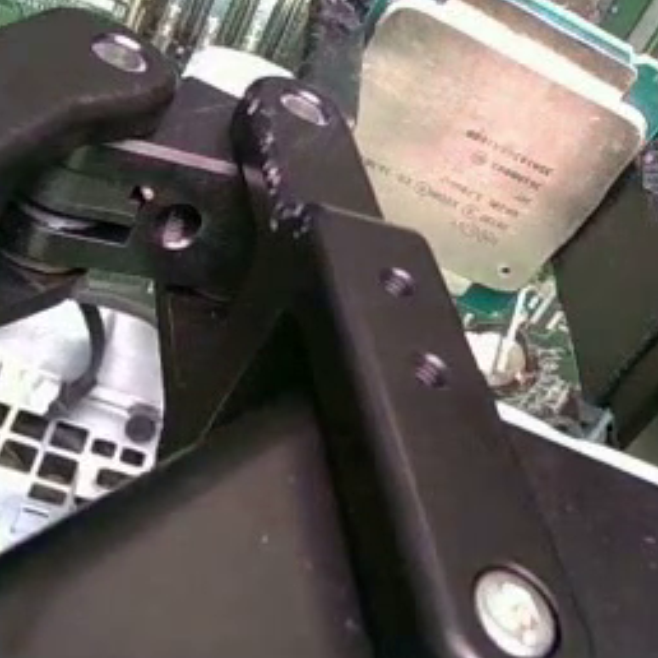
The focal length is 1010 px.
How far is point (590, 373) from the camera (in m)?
0.140
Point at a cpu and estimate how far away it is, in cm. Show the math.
Position in the image: (508, 149)
Opposite edges: (364, 56), (603, 197)
Span in pixels = sqrt((603 - 364)**2 + (197 - 56)**2) = 277 px
Real span ~ 4.1 cm
Depth = focal length * real span / span in pixels = 1010 * 4.1 / 277 = 14.9 cm
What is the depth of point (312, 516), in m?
0.072
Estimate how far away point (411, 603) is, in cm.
6.3
